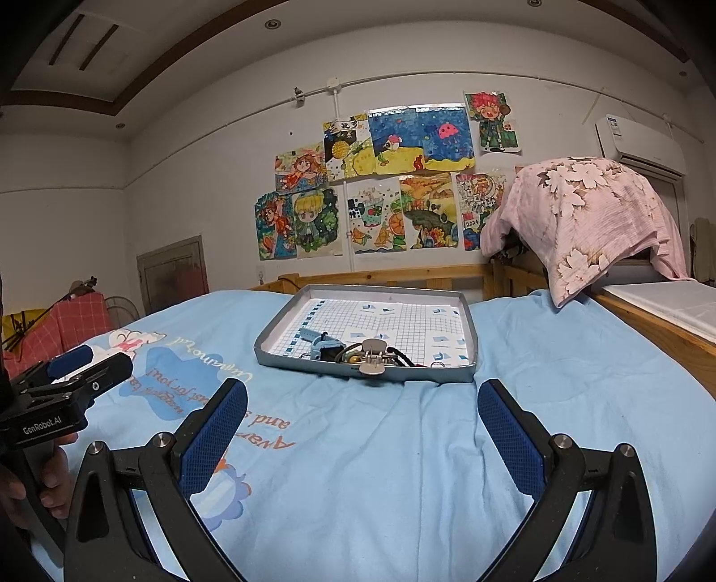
[request] The point at (428, 220) — depth (feet)? Roughly is fine.
[reply] Maybe 4 ft.
[request] I want to know how far the point at (129, 311) is from the point at (389, 113). (Unit: feet) Roughly is fine.
[reply] About 8 ft, straight-line.
[request] Please compute the straight-line distance between the point at (230, 402) and the point at (428, 220). (Unit: feet) Roughly is fine.
[reply] Best guess: 4 ft.
[request] depth from camera for the point at (305, 225)
(Unit: feet) Roughly is fine.
[reply] Estimated at 5 ft.
[request] Guess how far the point at (129, 311) is from the lens. (Unit: feet) Roughly is fine.
[reply] 5 ft or so.
[request] How far into the scene is the point at (389, 113), counting from the camera (feet)? Roughly is fine.
[reply] 4 ft.
[request] From the camera, how far is the point at (200, 240) (feet)? Roughly is fine.
[reply] It's 5 ft away.
[request] The point at (305, 225) to the point at (231, 316), how far (feet)? Roughly is fine.
[reply] Around 3 ft, point to point.
